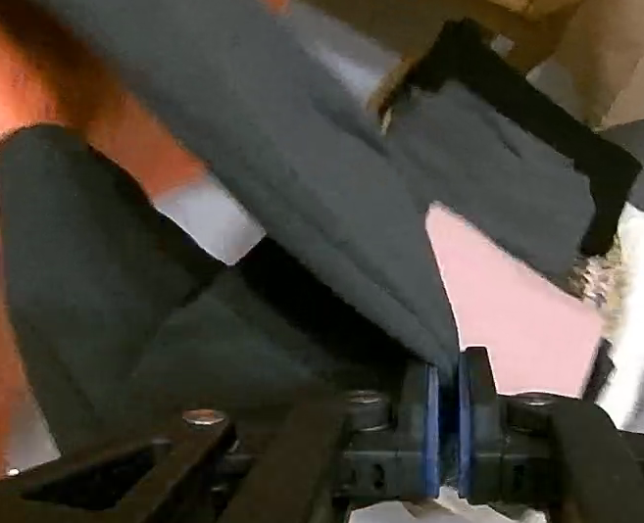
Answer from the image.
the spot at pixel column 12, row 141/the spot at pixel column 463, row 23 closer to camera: spot at pixel column 12, row 141
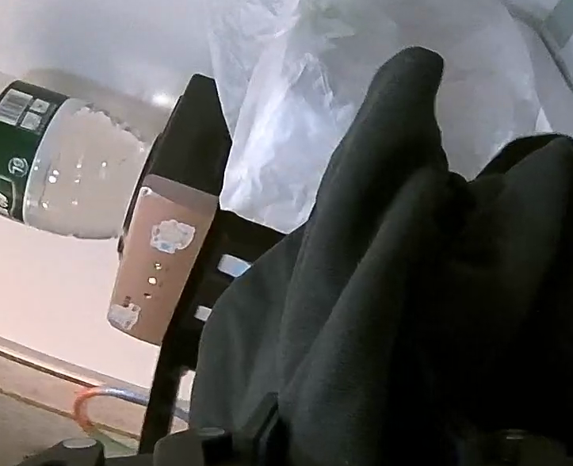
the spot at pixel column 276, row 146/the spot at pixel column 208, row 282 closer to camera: spot at pixel column 276, row 146
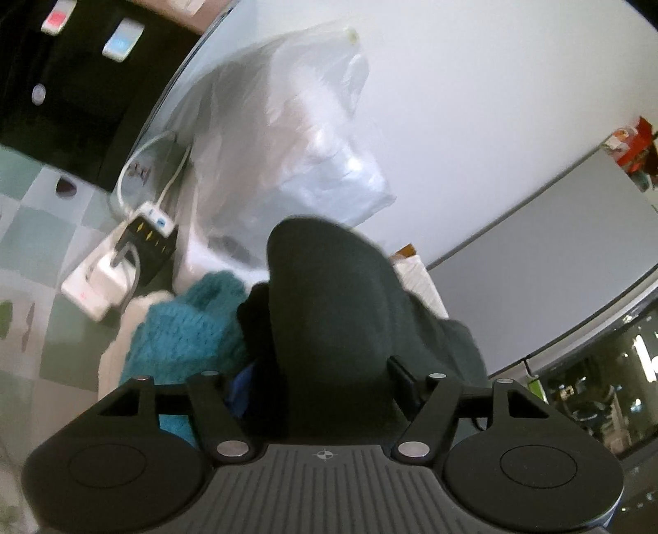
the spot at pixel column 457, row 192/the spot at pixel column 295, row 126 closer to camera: spot at pixel column 295, row 126
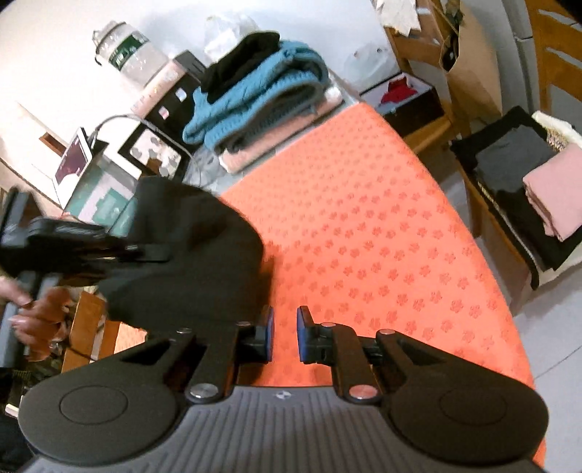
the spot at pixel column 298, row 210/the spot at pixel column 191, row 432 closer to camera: spot at pixel column 191, row 432
